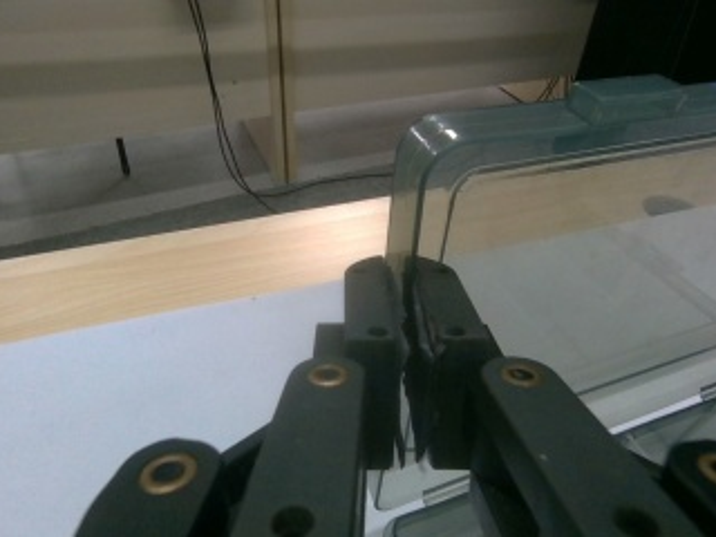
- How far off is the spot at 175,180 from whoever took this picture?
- Depth: 153 centimetres.
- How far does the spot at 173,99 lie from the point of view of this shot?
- The spot at 173,99 sits about 123 centimetres away.
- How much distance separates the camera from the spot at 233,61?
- Its depth is about 123 centimetres.
